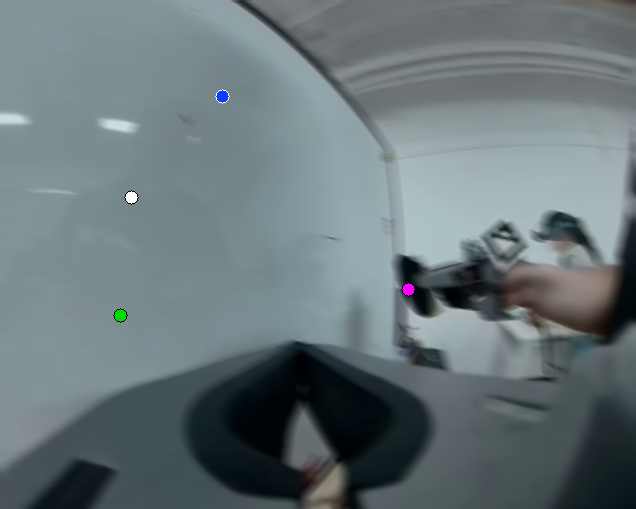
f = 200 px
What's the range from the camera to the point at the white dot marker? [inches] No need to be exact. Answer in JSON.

{"answer_in": 4}

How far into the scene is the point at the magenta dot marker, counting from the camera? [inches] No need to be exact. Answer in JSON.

{"answer_in": 14}

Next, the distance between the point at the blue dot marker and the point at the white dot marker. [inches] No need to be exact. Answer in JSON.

{"answer_in": 6}

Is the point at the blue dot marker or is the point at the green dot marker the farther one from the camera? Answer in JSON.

{"answer": "point at the blue dot marker"}

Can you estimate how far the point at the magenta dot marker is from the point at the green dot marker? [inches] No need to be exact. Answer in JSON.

{"answer_in": 15}

